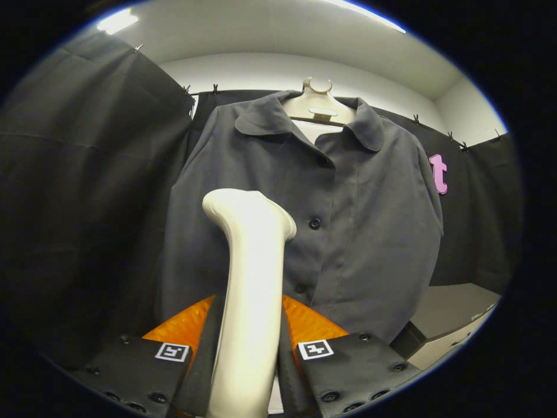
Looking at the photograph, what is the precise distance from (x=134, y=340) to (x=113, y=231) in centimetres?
78.2

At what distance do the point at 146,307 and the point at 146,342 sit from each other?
1135mm

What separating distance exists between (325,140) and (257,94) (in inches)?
43.48

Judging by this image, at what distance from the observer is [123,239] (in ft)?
2.04

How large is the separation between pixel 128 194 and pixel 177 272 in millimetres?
660

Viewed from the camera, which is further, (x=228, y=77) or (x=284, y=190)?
(x=228, y=77)

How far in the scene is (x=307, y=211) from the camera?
0.26 metres

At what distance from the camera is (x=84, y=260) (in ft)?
1.32

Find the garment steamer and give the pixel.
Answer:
[250, 280]

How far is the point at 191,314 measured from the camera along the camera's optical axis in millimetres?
94

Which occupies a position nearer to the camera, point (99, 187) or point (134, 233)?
point (99, 187)

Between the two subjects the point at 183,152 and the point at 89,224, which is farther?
the point at 183,152

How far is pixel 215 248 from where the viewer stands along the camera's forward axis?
0.24 m

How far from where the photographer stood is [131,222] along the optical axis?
2.199ft

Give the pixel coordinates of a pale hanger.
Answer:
[317,107]

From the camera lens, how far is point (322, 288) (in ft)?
0.77

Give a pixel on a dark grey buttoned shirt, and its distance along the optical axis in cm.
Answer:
[358,221], 25.0 cm

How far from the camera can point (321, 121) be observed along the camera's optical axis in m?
0.30

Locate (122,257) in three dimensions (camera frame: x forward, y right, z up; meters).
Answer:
(0.626, -0.688, -0.248)

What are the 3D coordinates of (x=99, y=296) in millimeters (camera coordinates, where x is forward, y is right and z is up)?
(458, -741, -426)

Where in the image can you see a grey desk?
[452,307]
